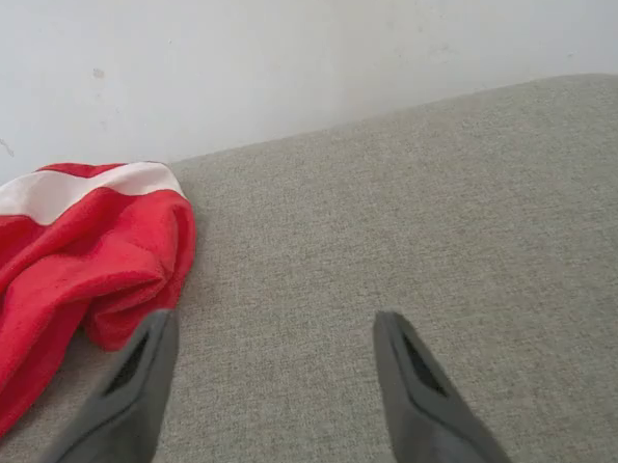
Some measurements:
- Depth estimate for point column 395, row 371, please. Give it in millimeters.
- ~93 millimeters
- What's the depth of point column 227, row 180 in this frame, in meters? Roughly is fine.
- ~0.35 meters
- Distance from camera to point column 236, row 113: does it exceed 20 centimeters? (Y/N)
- Y
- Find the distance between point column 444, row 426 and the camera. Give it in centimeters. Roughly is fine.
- ~8 centimeters
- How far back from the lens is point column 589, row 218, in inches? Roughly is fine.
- ~11 inches
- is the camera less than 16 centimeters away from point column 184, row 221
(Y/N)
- N
